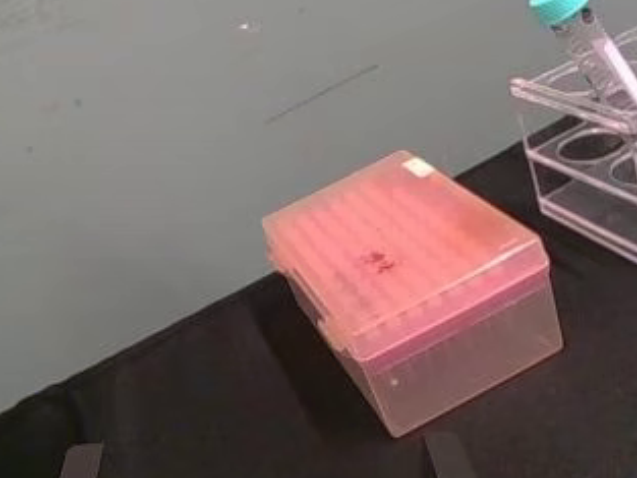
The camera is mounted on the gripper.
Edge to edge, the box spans 0.090 meters.
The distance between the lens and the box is 0.300 meters.
